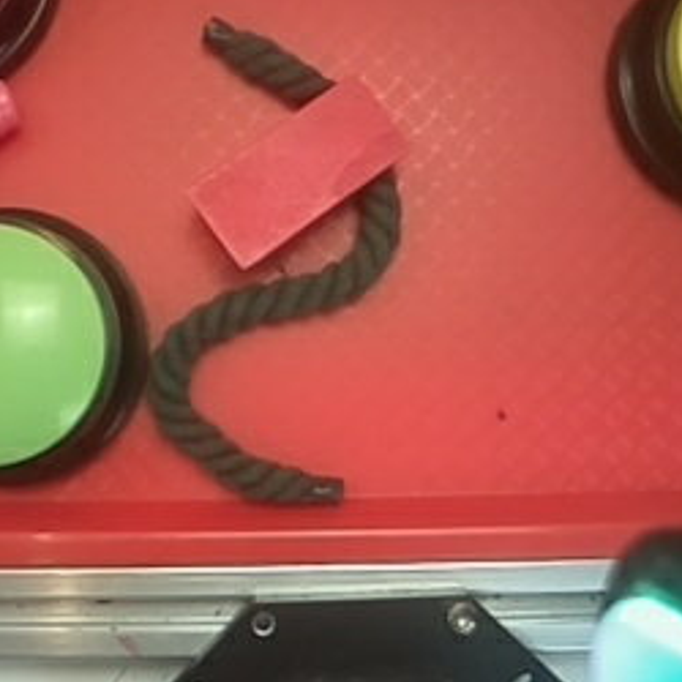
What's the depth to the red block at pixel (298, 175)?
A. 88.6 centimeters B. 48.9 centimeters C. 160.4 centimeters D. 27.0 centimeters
D. 27.0 centimeters

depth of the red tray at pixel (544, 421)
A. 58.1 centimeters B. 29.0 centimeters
B. 29.0 centimeters

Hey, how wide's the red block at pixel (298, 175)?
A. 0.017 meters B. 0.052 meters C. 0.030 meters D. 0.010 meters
C. 0.030 meters

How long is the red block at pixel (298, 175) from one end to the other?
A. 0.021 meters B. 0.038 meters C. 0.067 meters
C. 0.067 meters

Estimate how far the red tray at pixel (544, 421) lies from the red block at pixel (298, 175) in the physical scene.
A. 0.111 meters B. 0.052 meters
A. 0.111 meters

